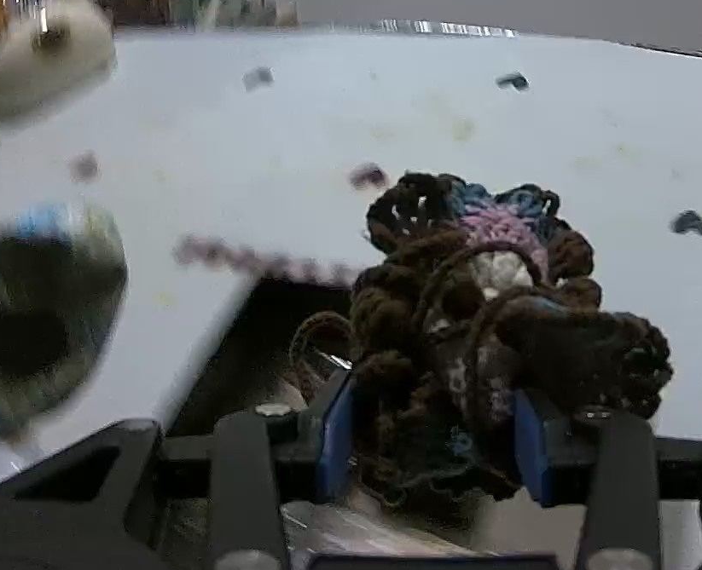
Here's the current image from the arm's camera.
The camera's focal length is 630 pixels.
Of the two, the spot at pixel (269, 285) and the spot at pixel (361, 533), which one is farther back?
=> The spot at pixel (269, 285)
Who is nearer to the camera, the spot at pixel (242, 2) or the spot at pixel (700, 315)?
=> The spot at pixel (700, 315)
Of the spot at pixel (115, 411) and the spot at pixel (287, 96), which lies nearer to the camera?
=> The spot at pixel (115, 411)
the camera and the spot at pixel (224, 205) less than 200 millimetres apart? Answer yes or no.
=> No
Give the 3D distance separating the spot at pixel (242, 2) and the spot at pixel (115, 411). [millimetres] No need to be exact. Spell it out.
=> One thousand one hundred seventy-one millimetres
Compute the norm of the vector from the spot at pixel (224, 205) to the spot at pixel (700, 315). [millimetres] No need to be exact. Spell it out.
=> Three hundred forty-nine millimetres
